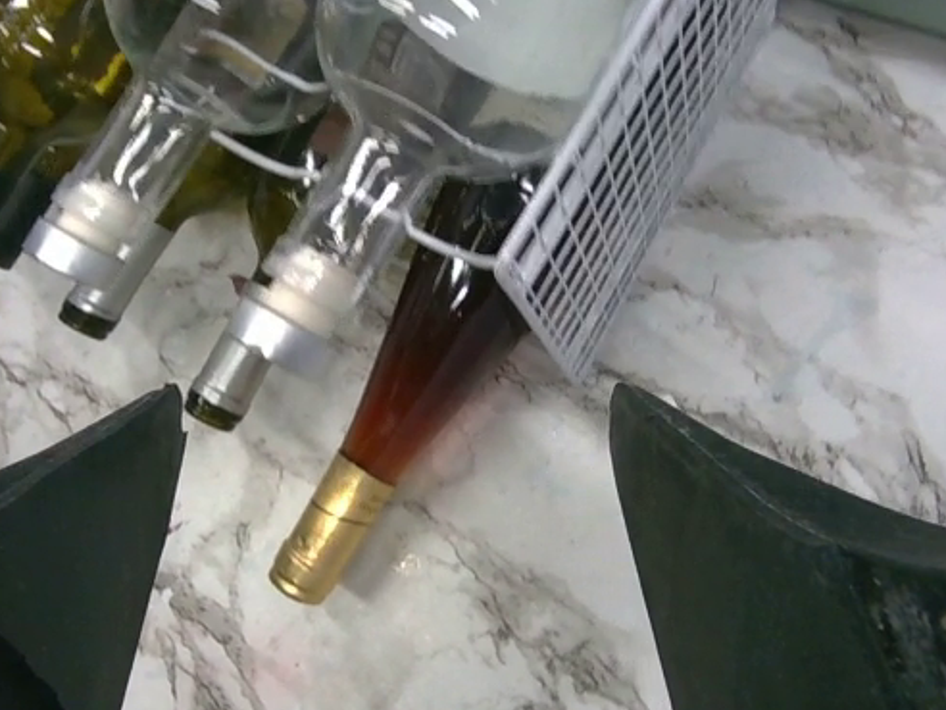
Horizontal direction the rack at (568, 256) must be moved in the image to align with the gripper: left.
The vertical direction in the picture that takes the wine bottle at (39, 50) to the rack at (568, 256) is down.
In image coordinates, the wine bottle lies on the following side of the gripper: left.
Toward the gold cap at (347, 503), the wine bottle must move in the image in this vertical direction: down.
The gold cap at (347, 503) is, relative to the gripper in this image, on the left.
